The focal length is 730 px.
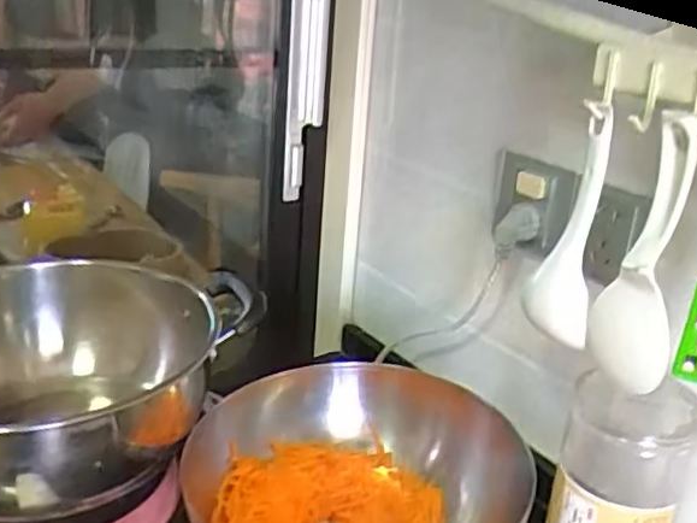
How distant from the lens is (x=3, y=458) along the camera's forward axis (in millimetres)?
505

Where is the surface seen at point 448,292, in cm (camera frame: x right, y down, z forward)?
(10.9, 3.4, 79.6)

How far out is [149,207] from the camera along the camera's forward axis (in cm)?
163.1

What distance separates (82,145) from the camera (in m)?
1.880

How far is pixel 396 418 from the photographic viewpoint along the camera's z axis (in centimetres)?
68.5

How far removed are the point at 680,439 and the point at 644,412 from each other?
38 millimetres

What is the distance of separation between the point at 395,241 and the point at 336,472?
0.325 metres

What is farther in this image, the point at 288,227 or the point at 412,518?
the point at 288,227

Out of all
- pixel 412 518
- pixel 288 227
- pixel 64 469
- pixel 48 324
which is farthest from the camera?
pixel 288 227

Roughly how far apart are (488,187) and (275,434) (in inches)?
12.40

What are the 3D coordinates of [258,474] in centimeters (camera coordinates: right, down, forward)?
(-7.9, 18.6, 64.6)

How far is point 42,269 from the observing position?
27.77 inches

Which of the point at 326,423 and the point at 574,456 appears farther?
the point at 326,423

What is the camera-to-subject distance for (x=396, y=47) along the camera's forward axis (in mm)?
905

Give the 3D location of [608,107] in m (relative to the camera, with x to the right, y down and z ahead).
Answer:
(0.181, -0.107, 0.500)

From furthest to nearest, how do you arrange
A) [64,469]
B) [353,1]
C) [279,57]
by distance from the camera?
[279,57] > [353,1] > [64,469]

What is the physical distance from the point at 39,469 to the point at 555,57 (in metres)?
0.522

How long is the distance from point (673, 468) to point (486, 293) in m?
0.247

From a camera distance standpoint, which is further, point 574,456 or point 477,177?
point 477,177

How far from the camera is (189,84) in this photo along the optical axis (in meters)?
1.399

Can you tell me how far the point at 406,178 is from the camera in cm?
85.8

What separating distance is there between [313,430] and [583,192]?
33.3cm

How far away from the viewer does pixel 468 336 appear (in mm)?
786
